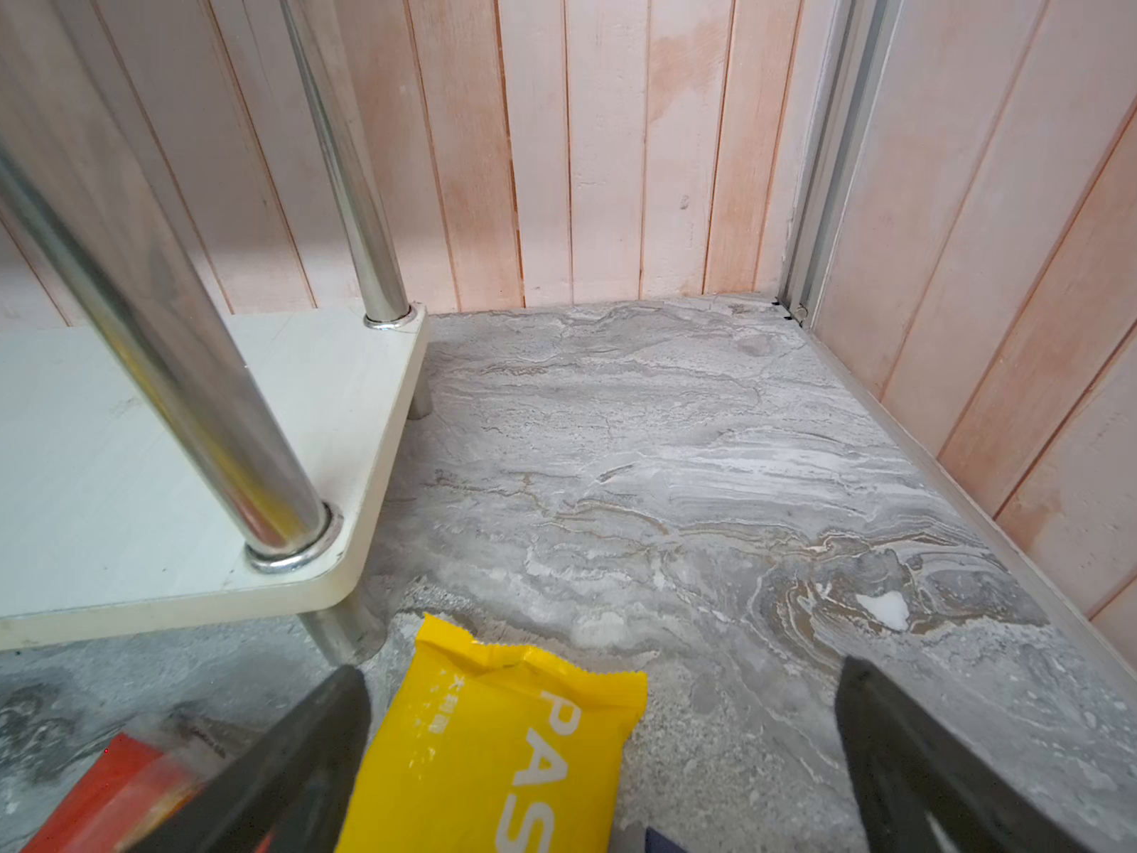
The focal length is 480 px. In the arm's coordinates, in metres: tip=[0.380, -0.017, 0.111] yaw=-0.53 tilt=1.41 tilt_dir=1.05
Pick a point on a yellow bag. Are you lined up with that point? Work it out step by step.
Yellow bag: at (493, 756)
Spot straight below the gripper: (598, 835)
Gap right in the picture ≈ -0.033 m
Gap up in the picture ≈ 0.017 m
Picture right, in the arm's axes = (cos(yaw), sin(yaw)) = (cos(-0.53), sin(-0.53)) = (0.863, -0.506)
Picture up, in the arm's axes = (-sin(yaw), cos(yaw)) = (0.506, 0.863)
Move = gap right × picture right + gap up × picture up = -0.033 × (0.863, -0.506) + 0.017 × (0.506, 0.863) = (-0.020, 0.031) m
Goal = tip + move = (0.380, -0.017) + (-0.020, 0.031) = (0.360, 0.014) m
Length of the move = √((-0.020)² + 0.031²) = 0.037 m
Lined up (within 0.02 m)? 0.037 ≥ 0.02, so no
